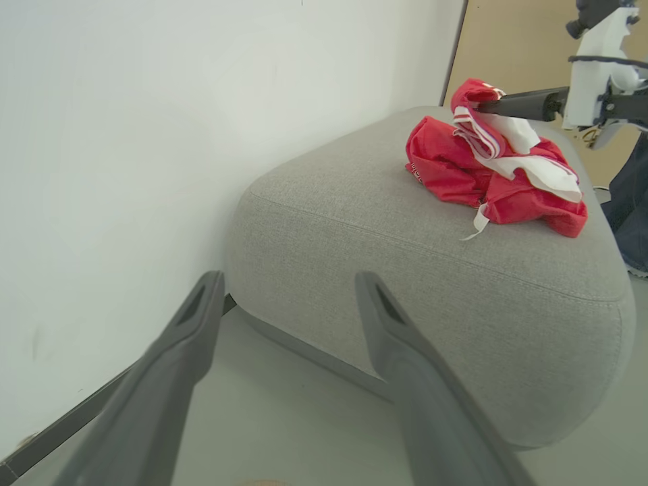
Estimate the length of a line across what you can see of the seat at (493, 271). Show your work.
True size ~ 50.6 cm
Endpoints: (256, 179), (634, 327)
Size in the image = sqrt((634 - 256)**2 + (327 - 179)**2) = 406 px
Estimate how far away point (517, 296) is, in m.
0.348
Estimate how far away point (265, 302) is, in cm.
54.1
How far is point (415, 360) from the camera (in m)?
0.071
